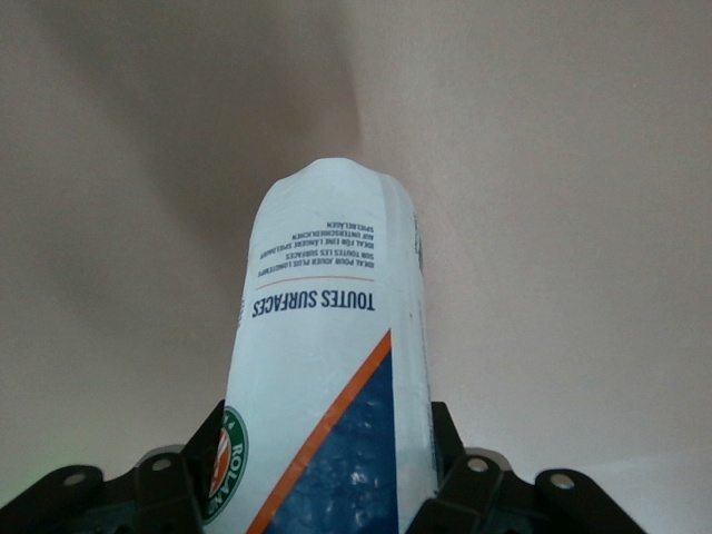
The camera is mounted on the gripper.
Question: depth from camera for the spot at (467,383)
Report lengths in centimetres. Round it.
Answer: 39 centimetres

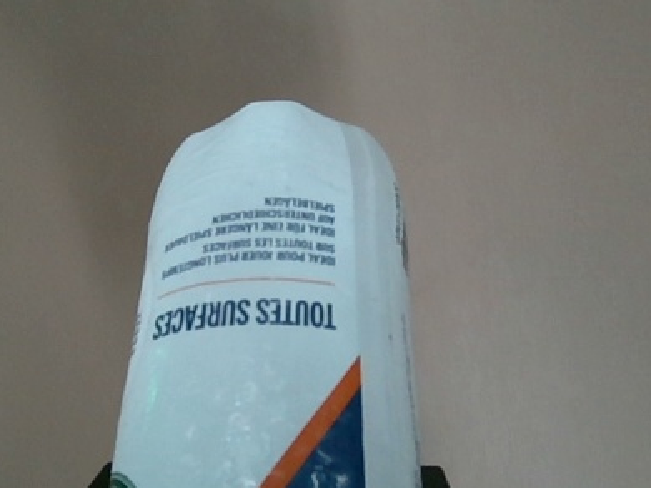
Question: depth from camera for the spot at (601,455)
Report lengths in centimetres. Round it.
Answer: 32 centimetres

